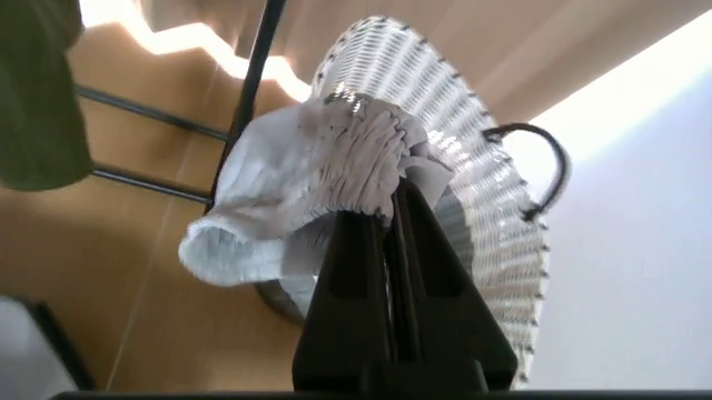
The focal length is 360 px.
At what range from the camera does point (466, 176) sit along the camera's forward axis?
576mm

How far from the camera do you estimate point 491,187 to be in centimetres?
54.1

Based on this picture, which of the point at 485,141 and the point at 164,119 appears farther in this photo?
the point at 164,119

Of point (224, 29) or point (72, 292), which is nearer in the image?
point (72, 292)

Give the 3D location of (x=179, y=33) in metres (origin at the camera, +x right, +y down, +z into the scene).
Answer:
(-0.393, -0.377, 0.795)

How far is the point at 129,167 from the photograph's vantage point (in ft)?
2.190

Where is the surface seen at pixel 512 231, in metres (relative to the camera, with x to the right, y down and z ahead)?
(0.230, 0.044, 0.523)

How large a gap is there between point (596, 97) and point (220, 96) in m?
0.837

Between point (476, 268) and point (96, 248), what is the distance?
0.641 meters

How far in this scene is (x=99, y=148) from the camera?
65.8 centimetres

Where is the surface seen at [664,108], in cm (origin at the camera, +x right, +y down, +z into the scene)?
(59.2, -18.0, 67.7)

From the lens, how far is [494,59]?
0.836 m

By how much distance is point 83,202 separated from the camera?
0.620m

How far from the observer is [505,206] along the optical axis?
0.526 metres

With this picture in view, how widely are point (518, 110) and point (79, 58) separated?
100.2 centimetres

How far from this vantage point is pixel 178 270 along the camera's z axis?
65.0 centimetres

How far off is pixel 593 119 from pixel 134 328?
39.47 inches

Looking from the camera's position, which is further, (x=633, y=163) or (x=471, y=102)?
(x=633, y=163)

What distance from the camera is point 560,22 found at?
28.79 inches

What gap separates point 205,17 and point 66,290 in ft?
2.064

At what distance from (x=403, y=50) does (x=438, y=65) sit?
0.058m
